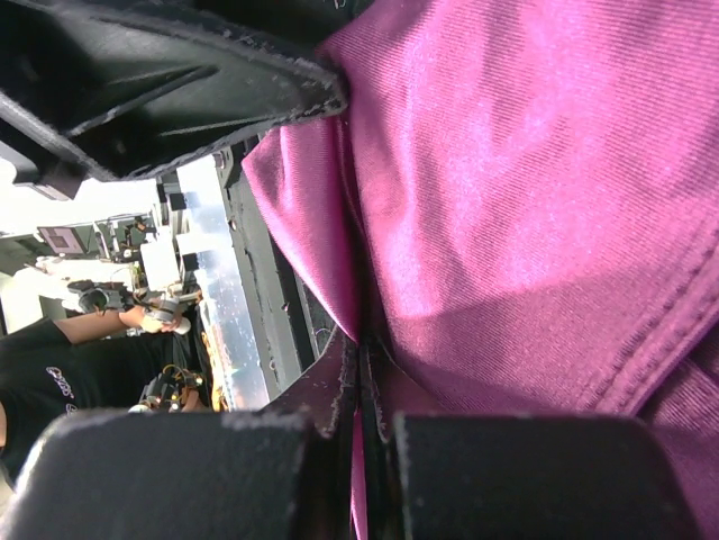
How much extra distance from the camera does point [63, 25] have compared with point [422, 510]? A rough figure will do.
8 cm
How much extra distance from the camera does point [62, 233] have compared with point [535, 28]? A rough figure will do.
275 cm
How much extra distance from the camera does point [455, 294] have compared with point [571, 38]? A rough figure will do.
3 cm
